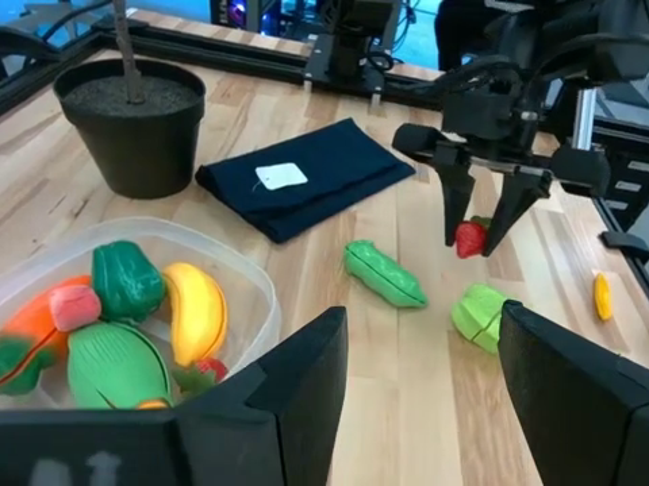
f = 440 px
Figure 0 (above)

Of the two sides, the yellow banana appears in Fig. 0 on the right.
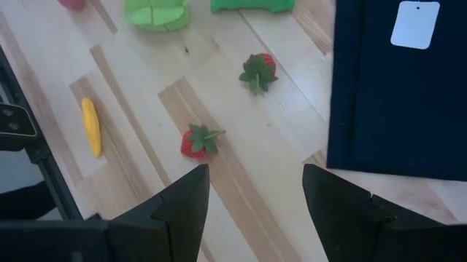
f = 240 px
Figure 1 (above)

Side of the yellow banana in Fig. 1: left.
